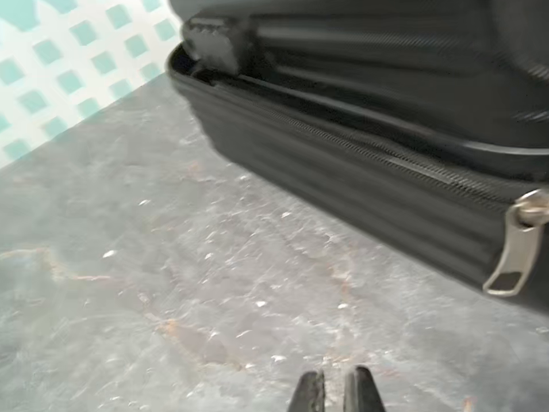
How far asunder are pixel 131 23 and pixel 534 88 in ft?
2.284

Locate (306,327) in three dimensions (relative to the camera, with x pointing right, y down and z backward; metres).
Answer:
(0.022, 0.071, -0.249)

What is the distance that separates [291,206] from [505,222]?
0.674 ft

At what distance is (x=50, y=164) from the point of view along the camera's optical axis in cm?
58.5

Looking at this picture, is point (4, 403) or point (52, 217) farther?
point (52, 217)

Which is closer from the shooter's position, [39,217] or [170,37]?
[39,217]

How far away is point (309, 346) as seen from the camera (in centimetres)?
23.9

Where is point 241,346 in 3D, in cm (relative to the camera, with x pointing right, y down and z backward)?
(-1.9, 8.4, -26.1)

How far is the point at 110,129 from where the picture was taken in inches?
23.44

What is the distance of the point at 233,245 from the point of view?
1.084 feet

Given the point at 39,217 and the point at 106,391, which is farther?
the point at 39,217

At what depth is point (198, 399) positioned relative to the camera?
0.249 m

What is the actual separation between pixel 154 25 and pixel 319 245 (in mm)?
566

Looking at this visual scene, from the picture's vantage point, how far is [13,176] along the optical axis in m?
0.597

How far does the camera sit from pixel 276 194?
0.354 metres

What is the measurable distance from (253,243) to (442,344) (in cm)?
16.5

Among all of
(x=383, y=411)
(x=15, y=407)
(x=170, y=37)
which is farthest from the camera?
(x=170, y=37)

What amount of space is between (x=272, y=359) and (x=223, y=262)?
0.319 feet

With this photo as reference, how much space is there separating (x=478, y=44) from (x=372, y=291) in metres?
0.167

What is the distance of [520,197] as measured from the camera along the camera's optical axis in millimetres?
132

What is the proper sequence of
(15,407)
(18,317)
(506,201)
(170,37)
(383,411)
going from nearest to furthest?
(383,411) < (506,201) < (15,407) < (18,317) < (170,37)

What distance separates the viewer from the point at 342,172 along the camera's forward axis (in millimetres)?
219

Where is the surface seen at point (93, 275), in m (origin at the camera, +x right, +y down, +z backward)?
(-0.156, 0.056, -0.378)
